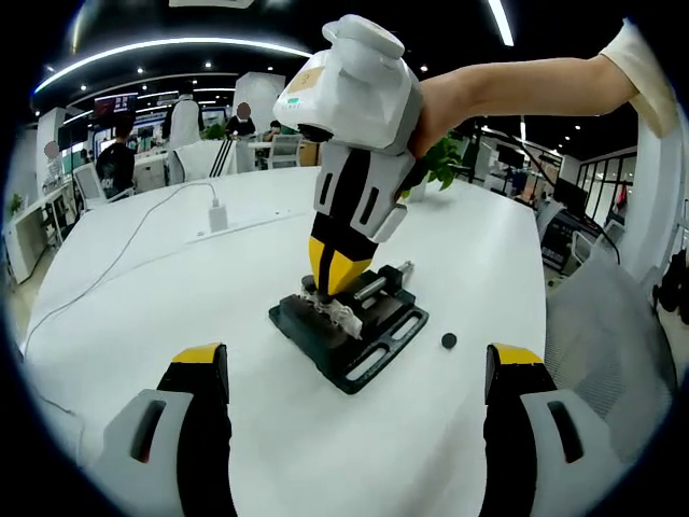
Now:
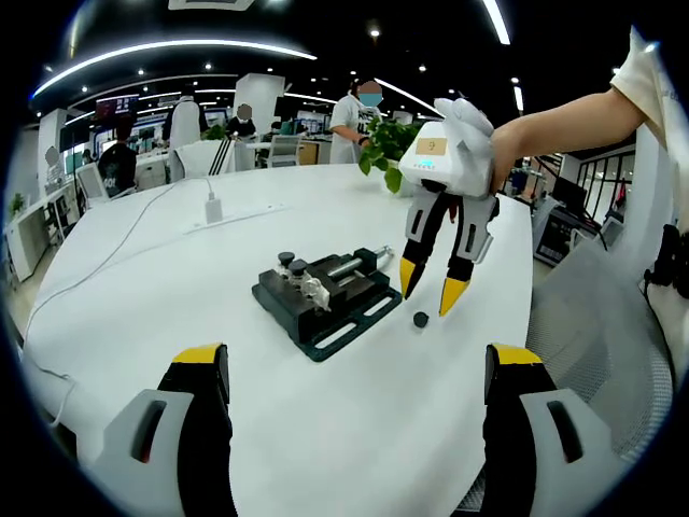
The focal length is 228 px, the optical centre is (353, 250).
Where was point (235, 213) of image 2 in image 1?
[241, 221]
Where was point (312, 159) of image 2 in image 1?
[313, 160]
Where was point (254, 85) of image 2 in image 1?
[254, 84]
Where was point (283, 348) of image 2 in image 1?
[311, 379]
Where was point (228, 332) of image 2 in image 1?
[247, 364]
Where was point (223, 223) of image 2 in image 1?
[229, 232]
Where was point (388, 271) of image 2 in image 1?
[410, 288]
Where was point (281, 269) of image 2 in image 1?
[305, 295]
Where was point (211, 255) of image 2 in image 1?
[218, 270]
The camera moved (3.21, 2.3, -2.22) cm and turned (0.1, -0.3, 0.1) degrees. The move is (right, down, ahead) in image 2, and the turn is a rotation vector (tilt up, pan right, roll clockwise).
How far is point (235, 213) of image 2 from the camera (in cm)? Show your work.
Same point in image 1: (241, 221)
Lens distortion: too large to triangulate
Depth by eye ≈ 49.4 cm
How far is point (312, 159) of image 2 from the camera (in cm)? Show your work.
Same point in image 1: (313, 160)
Lens distortion: small
Corrected for the turn = (313, 160) rotated by (-0.1, 0.3, -0.1) degrees = (314, 161)
Parallax in x = 314 − 312 = 2 px, too small to triangulate
Depth by eye ≈ 455.5 cm
